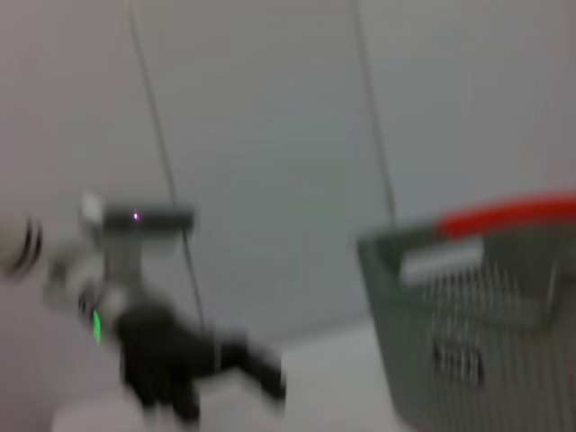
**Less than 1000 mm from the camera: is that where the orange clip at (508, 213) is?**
yes

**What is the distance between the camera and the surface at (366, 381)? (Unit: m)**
0.642 m

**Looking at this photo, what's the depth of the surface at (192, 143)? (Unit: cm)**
84.4 cm

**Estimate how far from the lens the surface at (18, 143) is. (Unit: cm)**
77.5 cm

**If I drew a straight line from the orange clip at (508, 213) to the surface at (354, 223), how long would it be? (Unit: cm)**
32.9 cm

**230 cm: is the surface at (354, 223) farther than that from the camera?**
no

